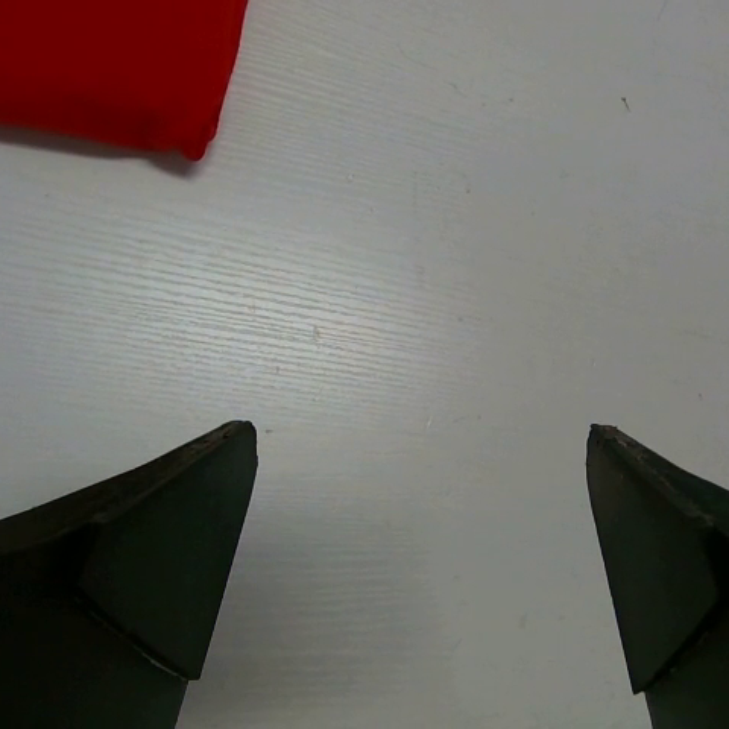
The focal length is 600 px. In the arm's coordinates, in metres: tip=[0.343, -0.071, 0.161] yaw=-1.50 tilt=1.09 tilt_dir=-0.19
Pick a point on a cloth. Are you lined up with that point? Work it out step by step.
Cloth: at (119, 72)
Where the gripper would land if it went straight down: (291, 446)
Error right in the image ≈ -0.083 m
Error up in the image ≈ 0.150 m
Image right, in the arm's axes = (cos(yaw), sin(yaw)) = (cos(-1.50), sin(-1.50)) = (0.071, -0.997)
Image up, in the arm's axes = (-sin(yaw), cos(yaw)) = (0.997, 0.071)
Move = error right * image right + error up * image up = -0.083 * (0.071, -0.997) + 0.150 * (0.997, 0.071) = (0.144, 0.093) m
New position = tip + move = (0.343, -0.071) + (0.144, 0.093) = (0.487, 0.022) m
Length of the move = sqrt(0.144^2 + 0.093^2) = 0.171 m
Lined up (within 0.02 m)? 0.171 >= 0.02, so no
